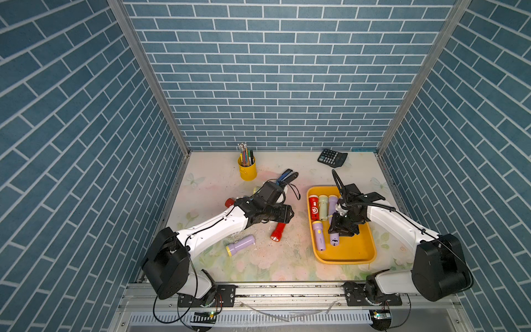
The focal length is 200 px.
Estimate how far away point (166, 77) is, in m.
0.936
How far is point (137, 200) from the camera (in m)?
0.834
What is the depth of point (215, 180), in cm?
110.0
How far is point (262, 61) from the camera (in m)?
0.883
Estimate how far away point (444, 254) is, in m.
0.469
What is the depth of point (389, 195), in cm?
104.9
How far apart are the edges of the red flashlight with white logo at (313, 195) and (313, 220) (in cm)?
12.3
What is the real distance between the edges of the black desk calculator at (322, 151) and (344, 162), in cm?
14.5
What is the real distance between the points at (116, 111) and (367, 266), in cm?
112.2
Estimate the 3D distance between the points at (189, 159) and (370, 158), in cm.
108.7
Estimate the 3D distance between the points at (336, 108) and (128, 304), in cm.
121.5
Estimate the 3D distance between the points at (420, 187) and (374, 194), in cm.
45.2
